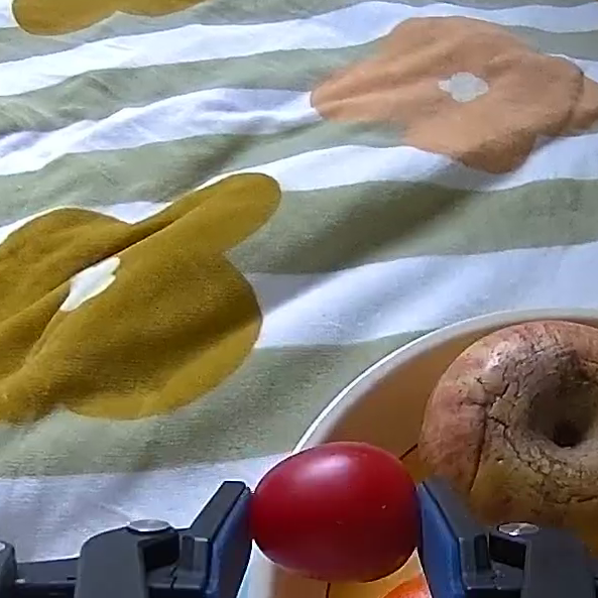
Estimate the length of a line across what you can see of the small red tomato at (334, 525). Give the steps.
Real size ≈ 2.7 cm
Edges: (334, 443), (334, 580)
Size in the image = 580 − 443 = 137 px
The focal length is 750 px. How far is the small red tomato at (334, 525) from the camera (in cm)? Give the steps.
Distance = focal length × real size ÷ size in the image = 750 × 2.7 ÷ 137 = 14.8 cm
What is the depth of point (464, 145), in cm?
62.7
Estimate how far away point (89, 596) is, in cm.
8.5
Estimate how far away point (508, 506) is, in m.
0.174
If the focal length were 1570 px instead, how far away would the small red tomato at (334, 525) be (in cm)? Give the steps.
Distance = focal length × real size ÷ size in the image = 1570 × 2.7 ÷ 137 = 30.9 cm
